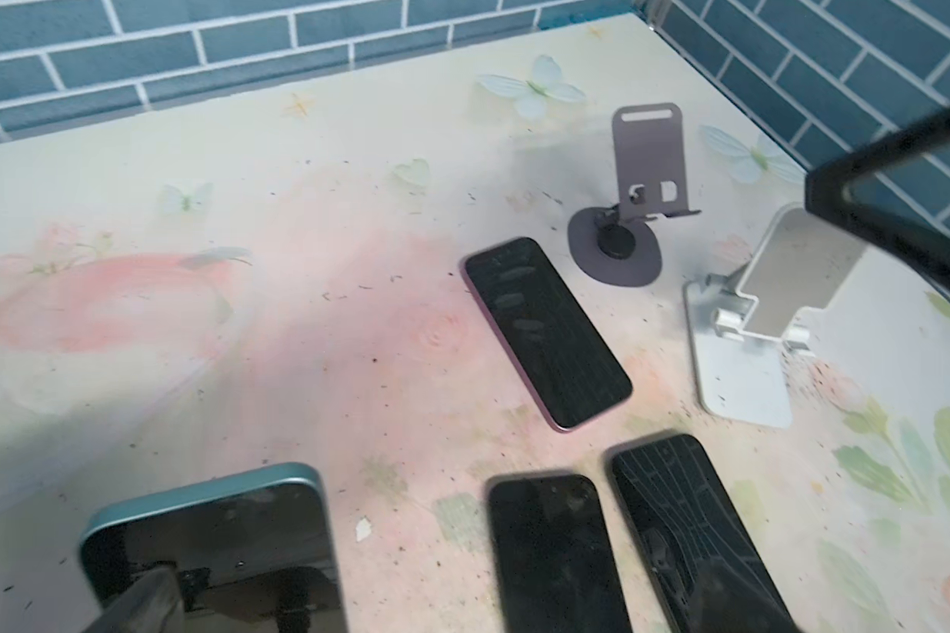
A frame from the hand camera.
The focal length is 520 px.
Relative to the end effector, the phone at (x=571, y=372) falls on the right.
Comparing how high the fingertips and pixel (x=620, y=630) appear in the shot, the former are higher.
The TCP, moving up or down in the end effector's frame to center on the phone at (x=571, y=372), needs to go 13 centimetres down.
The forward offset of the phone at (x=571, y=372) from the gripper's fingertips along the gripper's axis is 25 centimetres.
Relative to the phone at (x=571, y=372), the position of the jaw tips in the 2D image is lower.
